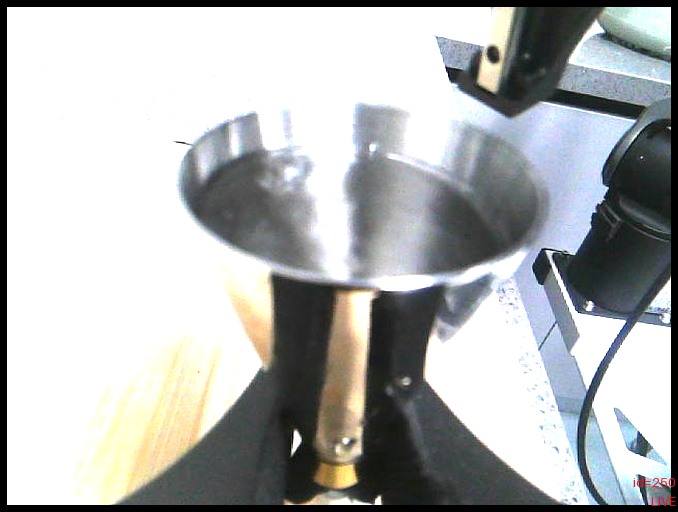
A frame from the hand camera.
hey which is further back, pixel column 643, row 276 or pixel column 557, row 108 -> pixel column 557, row 108
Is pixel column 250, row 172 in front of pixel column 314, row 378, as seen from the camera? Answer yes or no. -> no
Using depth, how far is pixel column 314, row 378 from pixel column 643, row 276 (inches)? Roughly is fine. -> 17
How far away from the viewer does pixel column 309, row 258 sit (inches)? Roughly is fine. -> 5
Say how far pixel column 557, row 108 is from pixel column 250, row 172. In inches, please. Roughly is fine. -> 30
